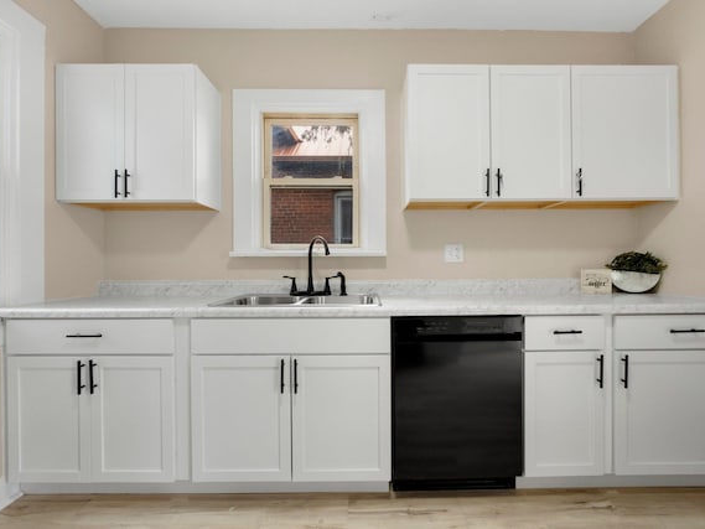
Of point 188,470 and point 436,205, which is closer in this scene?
point 188,470

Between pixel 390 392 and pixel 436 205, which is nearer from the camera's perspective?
pixel 390 392

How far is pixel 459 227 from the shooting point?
9.52ft

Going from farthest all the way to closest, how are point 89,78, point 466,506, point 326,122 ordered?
point 326,122 → point 89,78 → point 466,506

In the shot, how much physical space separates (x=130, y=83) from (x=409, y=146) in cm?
147

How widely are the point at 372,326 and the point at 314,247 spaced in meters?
0.90

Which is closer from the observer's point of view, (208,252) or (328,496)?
(328,496)

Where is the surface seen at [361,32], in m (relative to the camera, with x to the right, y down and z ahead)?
(0.05, -1.40, 2.89)

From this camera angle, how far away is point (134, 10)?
2727 millimetres

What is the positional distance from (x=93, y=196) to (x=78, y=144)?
0.28 metres

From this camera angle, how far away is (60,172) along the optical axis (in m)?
2.52

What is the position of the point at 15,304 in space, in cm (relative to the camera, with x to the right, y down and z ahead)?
(-156, 18, 228)

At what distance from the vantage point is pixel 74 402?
2178mm

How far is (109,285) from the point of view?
2.90 meters

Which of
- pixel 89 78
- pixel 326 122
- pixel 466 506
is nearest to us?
pixel 466 506

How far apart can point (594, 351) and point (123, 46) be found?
10.2ft

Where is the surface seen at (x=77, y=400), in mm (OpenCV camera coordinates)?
(-1223, 607, 2178)

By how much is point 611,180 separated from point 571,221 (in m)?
0.44

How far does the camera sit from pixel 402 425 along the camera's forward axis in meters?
2.17

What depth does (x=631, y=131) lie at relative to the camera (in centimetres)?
249

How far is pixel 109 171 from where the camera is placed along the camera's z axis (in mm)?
2519

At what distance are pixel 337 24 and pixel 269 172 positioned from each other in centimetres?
96

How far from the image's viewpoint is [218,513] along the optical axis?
6.96 ft
